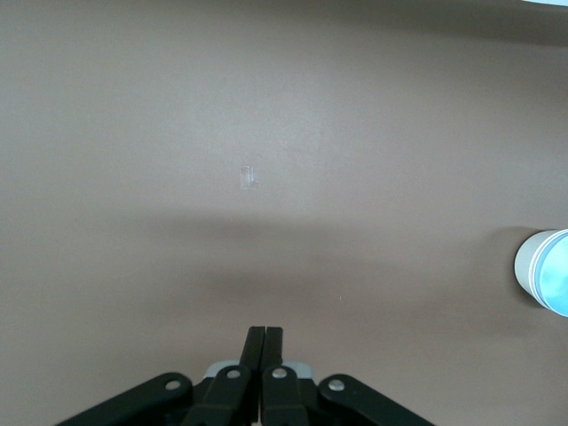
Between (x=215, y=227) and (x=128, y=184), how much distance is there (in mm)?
128

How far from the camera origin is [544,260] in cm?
45.4

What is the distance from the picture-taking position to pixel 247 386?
0.116 meters

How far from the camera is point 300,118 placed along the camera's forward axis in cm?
45.7

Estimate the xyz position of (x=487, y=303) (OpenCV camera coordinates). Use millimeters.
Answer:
(301, 129, 510)

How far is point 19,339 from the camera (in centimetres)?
47.1

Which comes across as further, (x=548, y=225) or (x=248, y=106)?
(x=548, y=225)

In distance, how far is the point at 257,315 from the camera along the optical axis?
0.489 m

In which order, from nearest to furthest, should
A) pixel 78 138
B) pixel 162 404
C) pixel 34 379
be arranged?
pixel 162 404, pixel 78 138, pixel 34 379

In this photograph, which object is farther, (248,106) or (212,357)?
(212,357)

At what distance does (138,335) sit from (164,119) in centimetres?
30.0

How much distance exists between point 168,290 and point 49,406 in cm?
24.3

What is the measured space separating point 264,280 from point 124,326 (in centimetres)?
20.6

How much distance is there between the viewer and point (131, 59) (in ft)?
1.420

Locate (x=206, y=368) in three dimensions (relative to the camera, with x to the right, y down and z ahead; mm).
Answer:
(-116, 218, 492)

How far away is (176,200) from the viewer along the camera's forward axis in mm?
461

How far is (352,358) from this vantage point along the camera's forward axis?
1.659 ft
